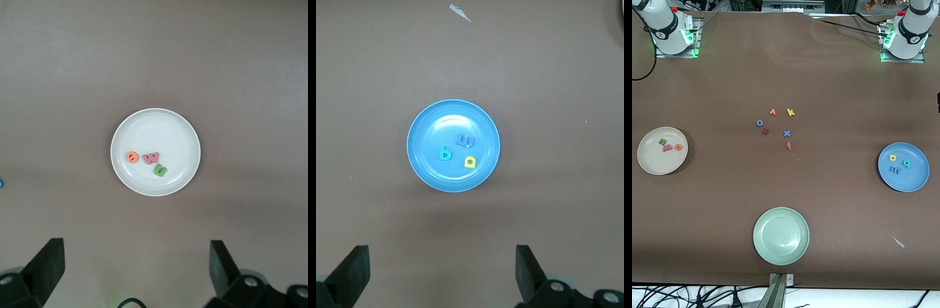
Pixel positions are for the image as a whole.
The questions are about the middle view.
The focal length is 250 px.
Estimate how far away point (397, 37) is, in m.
0.52
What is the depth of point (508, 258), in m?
0.58
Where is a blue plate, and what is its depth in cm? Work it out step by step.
Position in the image: (438, 129)
Opposite edges: (406, 146), (500, 146)
Size in the image = 500 - 406 = 94 px
Physical size ≈ 19.9 cm
Distance = focal length · physical size / size in the image = 250 · 19.9 / 94 = 52.9 cm
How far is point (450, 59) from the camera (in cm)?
52.9
